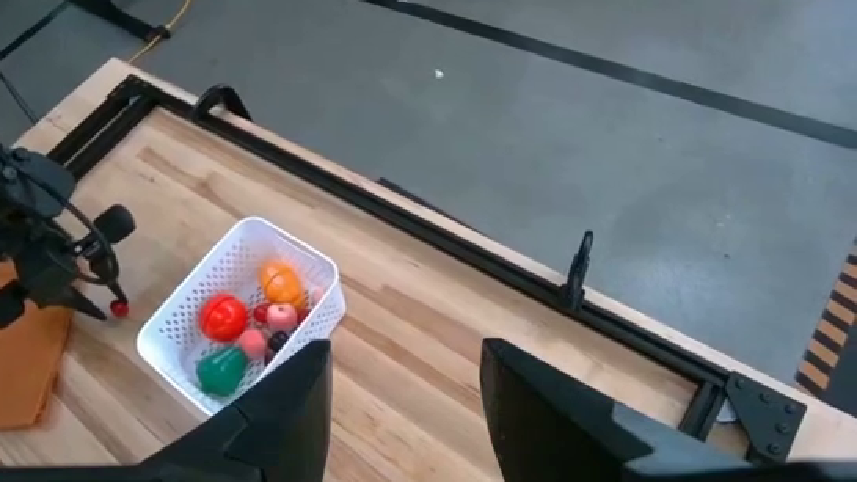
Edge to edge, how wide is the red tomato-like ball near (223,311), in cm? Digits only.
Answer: 5.2
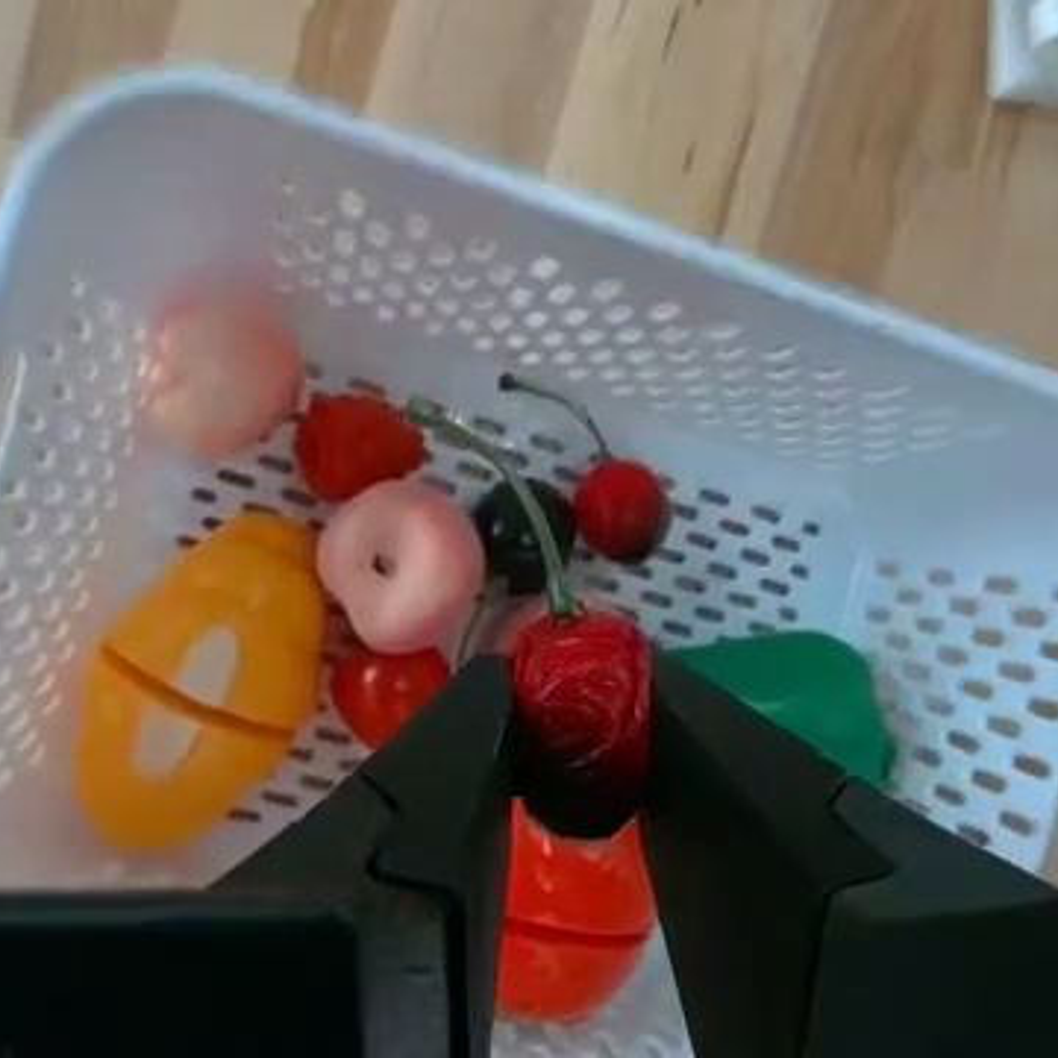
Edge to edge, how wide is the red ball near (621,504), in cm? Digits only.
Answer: 2.1
